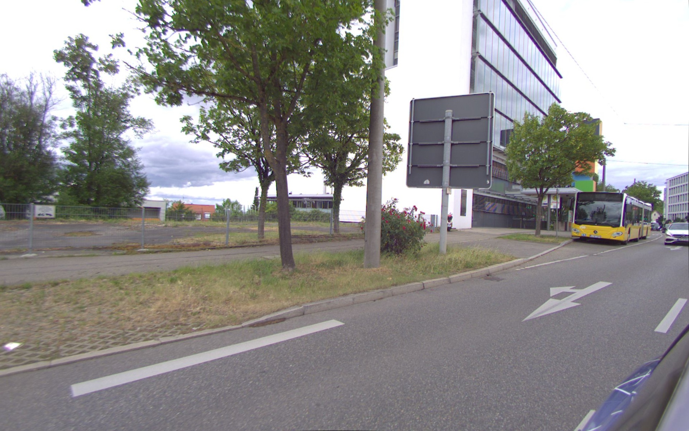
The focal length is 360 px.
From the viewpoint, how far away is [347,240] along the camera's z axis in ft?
48.5

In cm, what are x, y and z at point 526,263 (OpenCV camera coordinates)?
(580, 154, 1105)

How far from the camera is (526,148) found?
21.4m

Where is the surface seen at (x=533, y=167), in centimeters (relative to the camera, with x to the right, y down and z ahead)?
(1075, -232, 1975)

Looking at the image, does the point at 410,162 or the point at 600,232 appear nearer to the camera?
the point at 410,162

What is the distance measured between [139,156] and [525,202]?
130 feet

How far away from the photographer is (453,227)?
25.8 meters

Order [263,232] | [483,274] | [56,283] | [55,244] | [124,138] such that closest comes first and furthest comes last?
1. [56,283]
2. [483,274]
3. [55,244]
4. [263,232]
5. [124,138]

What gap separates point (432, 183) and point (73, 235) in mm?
16172

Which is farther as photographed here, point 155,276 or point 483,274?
point 483,274

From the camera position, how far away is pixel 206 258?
8127 mm

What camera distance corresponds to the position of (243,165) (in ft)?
45.3

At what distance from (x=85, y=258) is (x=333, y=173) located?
35.7ft

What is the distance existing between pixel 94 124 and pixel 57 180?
5.50m

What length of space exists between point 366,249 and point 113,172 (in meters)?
28.4

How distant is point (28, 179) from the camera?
26.1m

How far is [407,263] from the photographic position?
907 centimetres

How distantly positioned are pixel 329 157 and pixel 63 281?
42.6ft

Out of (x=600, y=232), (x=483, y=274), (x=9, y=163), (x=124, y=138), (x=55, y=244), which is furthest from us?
(x=124, y=138)

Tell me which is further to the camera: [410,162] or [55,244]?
[55,244]

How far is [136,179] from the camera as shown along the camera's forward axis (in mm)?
31756

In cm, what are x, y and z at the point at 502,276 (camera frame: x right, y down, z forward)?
(395, 151, 865)

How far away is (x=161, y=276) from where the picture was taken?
7018mm
